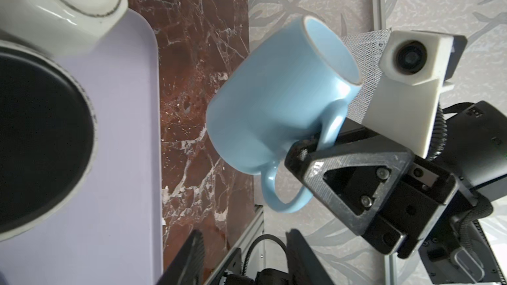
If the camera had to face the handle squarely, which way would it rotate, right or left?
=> Right.
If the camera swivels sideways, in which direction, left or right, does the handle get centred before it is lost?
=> Right.
